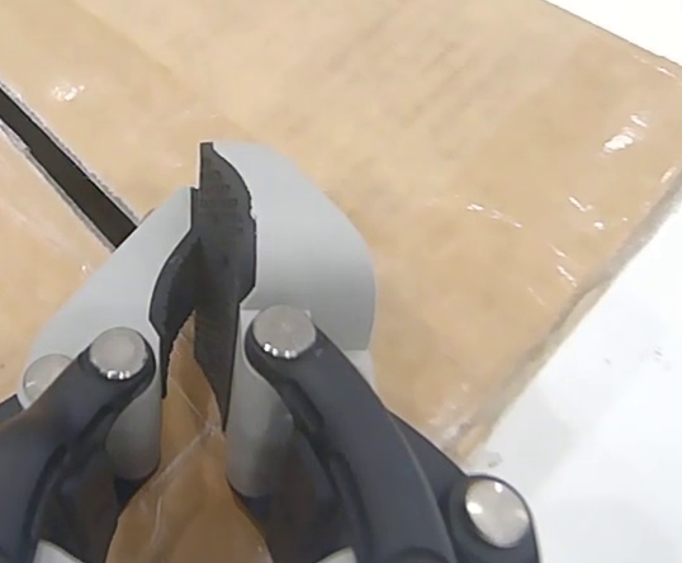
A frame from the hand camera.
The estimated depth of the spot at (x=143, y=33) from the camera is 148 millimeters.
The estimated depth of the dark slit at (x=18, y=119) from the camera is 135 millimeters.
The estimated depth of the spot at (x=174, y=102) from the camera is 139 millimeters.
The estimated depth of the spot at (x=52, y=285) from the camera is 118 millimeters.
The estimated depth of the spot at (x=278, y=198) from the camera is 102 millimeters.
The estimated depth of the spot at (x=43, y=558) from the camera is 62 millimeters.
